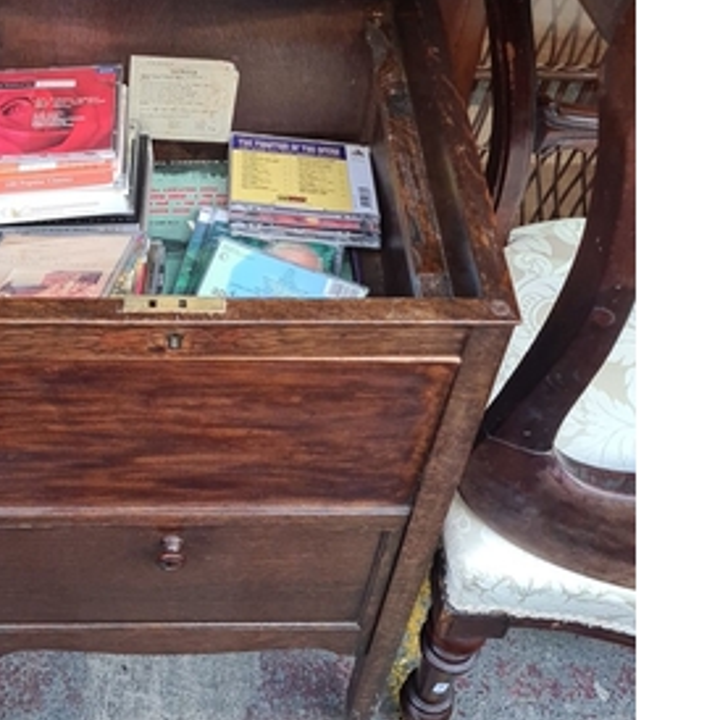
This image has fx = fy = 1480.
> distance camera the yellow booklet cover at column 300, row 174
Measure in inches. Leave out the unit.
56.7
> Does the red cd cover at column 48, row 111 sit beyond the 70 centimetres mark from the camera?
Yes
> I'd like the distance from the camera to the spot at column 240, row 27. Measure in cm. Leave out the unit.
150.1
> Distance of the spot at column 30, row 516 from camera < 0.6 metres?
No
